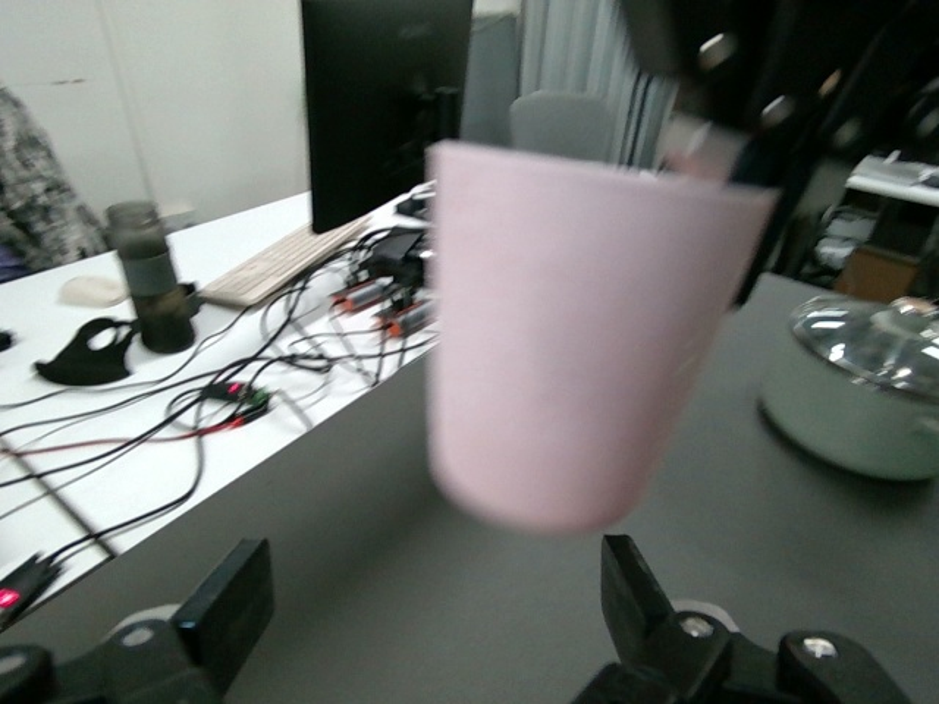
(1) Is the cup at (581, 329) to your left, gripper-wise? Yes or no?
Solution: No.
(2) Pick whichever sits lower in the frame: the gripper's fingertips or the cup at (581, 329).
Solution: The gripper's fingertips.
